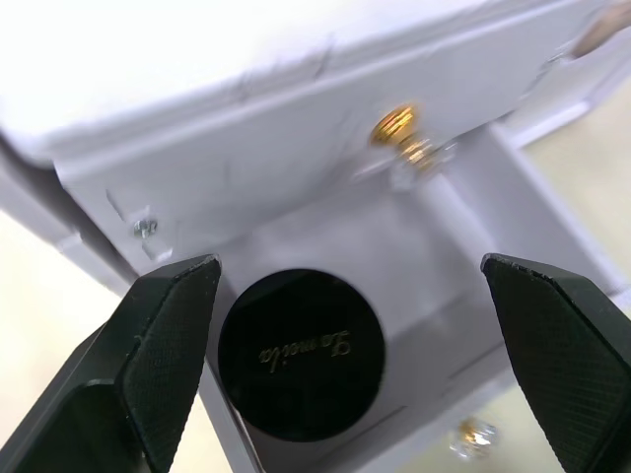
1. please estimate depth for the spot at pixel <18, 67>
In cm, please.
7.0 centimeters
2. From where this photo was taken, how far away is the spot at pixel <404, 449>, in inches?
4.2 inches
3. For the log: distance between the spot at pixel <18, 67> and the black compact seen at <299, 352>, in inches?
3.7 inches
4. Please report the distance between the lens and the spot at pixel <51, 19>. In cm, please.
7.6 centimeters
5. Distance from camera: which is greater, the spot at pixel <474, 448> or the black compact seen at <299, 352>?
the spot at pixel <474, 448>
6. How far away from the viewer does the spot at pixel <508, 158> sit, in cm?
15.7 centimeters
